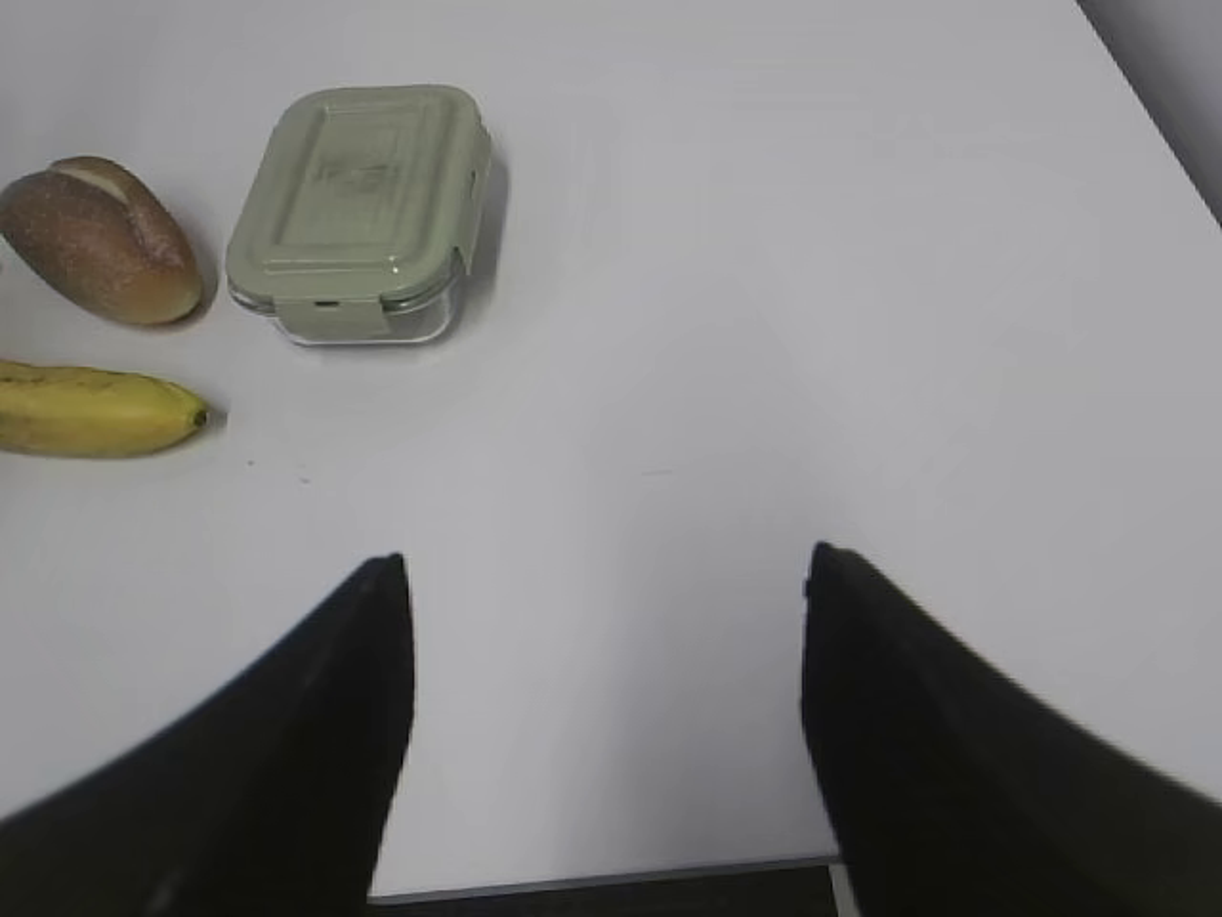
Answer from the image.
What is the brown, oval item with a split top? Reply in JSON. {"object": "bread roll"}
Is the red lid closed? The lid is closed, but it's pale green.
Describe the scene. A bread roll, a banana and a clear container with a pale green lid sit toward the left of a white tabletop. The rest of the table is mostly empty. Two dark gripper fingers reach in from the bottom of the view.
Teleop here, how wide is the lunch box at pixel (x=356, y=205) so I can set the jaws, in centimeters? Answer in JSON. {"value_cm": 10.7}
